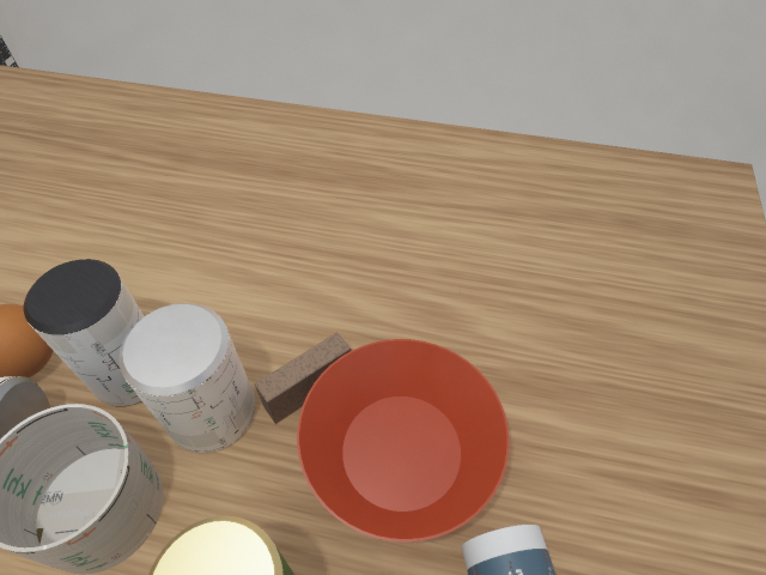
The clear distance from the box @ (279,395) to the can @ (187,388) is 0.6 centimetres.
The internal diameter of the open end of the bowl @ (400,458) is 15.1 centimetres.
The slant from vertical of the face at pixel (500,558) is 70°.
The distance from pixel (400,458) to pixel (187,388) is 17.4 centimetres.
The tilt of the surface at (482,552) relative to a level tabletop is 43°.
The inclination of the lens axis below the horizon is 53°.
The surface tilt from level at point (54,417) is 89°.
